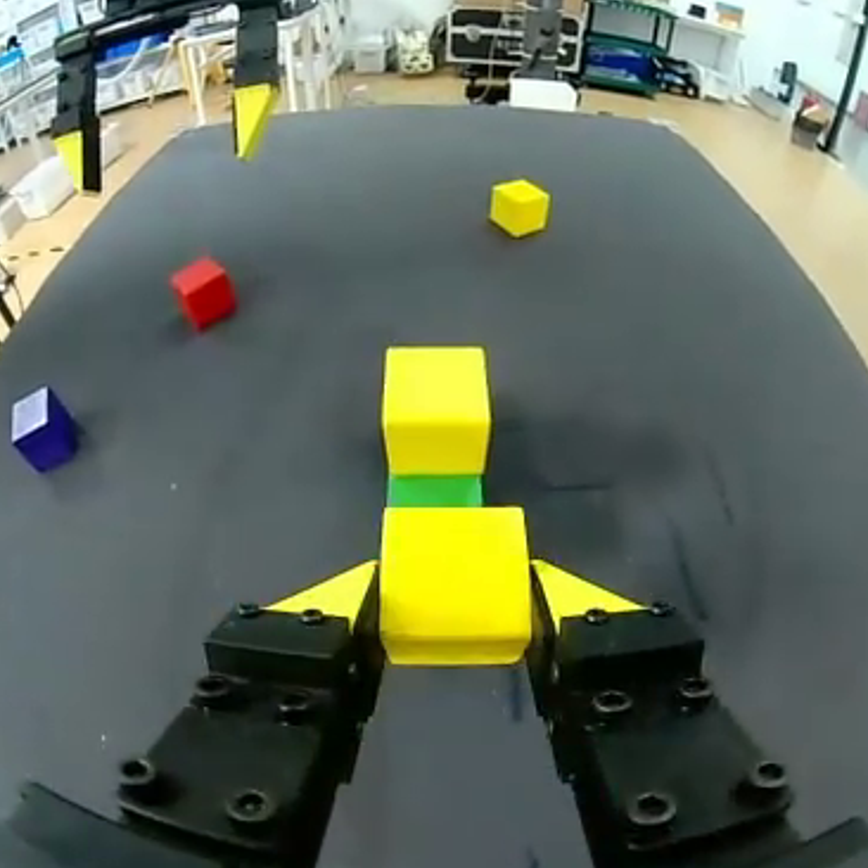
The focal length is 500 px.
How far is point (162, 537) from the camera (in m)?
0.193
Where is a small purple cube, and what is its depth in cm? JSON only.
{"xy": [43, 432], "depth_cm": 19.4}
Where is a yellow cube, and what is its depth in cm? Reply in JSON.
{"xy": [435, 385], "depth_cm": 14.6}
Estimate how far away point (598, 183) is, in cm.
43.4
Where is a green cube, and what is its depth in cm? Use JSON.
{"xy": [435, 492], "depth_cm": 15.6}
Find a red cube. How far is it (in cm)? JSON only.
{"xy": [202, 285], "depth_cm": 26.9}
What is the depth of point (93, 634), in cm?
15.6
